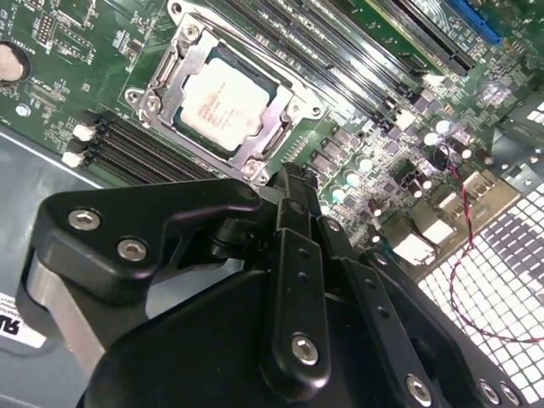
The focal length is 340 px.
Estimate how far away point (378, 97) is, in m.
0.195
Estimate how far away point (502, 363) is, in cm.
15.6
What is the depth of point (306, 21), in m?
0.177
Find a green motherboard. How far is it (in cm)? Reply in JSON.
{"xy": [409, 81], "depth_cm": 19.0}
